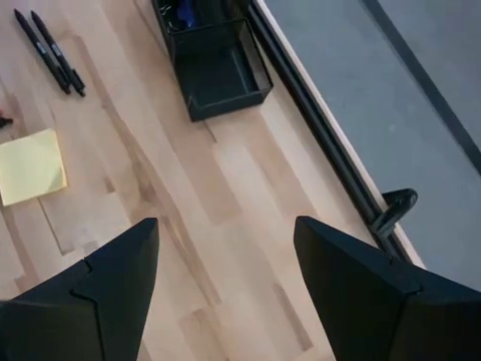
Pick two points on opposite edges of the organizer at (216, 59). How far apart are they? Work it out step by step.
Real size: about 11.2 cm
Edges: (173, 63), (253, 36)
Size in the image = sqrt((253 - 173)^2 + (63 - 36)^2) = 84 px
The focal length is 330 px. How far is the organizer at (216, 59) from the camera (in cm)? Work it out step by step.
Distance from the camera = focal length * real size / size in the image = 330 * 11.2 / 84 = 44.0 cm
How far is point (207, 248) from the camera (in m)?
0.401
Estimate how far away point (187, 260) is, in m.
0.395
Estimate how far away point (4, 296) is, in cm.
36.6
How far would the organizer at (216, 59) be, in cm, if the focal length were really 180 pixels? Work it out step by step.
Distance from the camera = focal length * real size / size in the image = 180 * 11.2 / 84 = 24.0 cm
